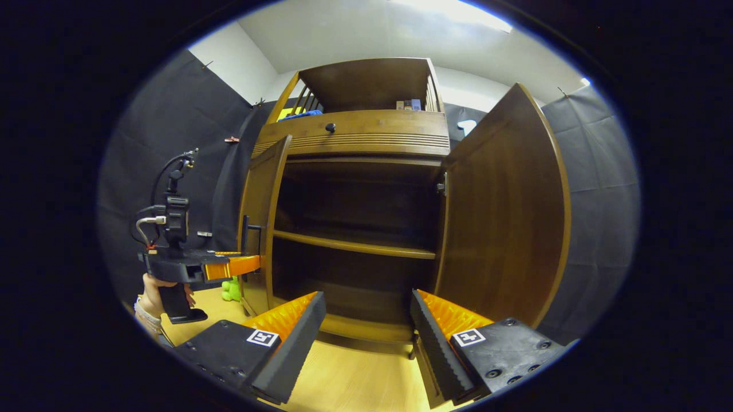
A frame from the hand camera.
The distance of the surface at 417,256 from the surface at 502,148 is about 27.8 cm.
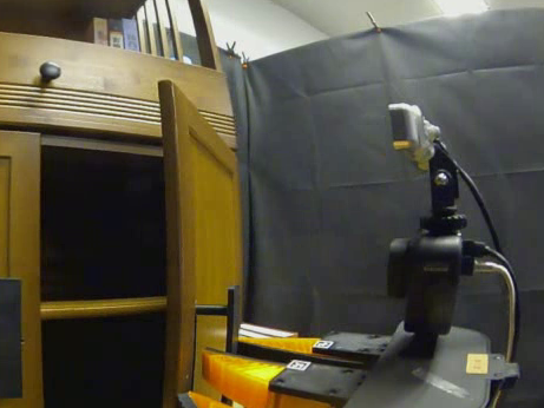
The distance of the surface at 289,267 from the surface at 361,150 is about 52.5 cm.
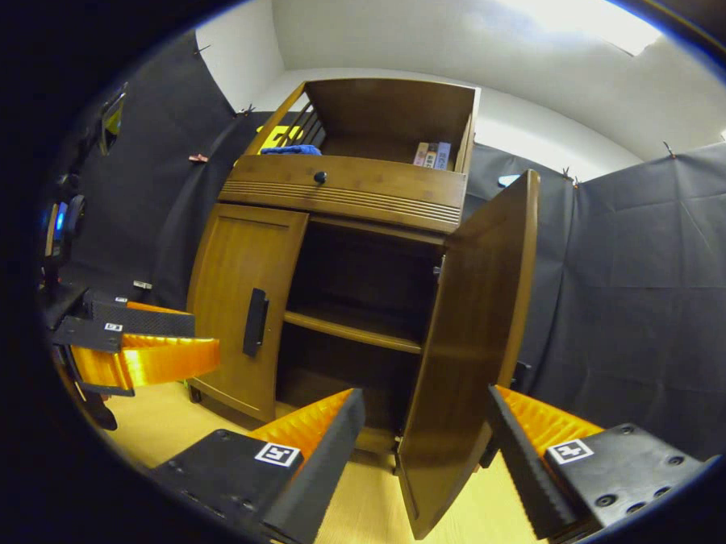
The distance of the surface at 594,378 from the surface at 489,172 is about 109.5 cm.
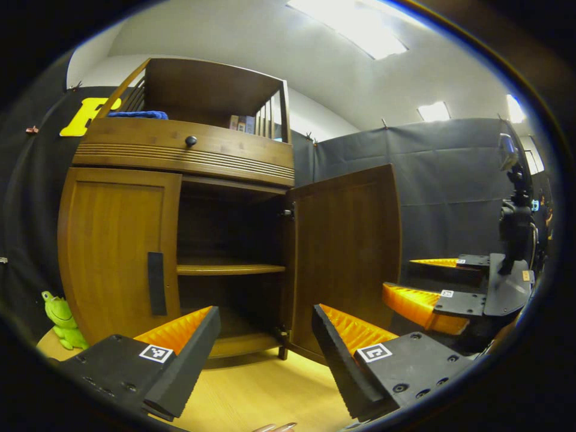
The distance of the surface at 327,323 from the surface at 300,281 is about 33.6 cm.
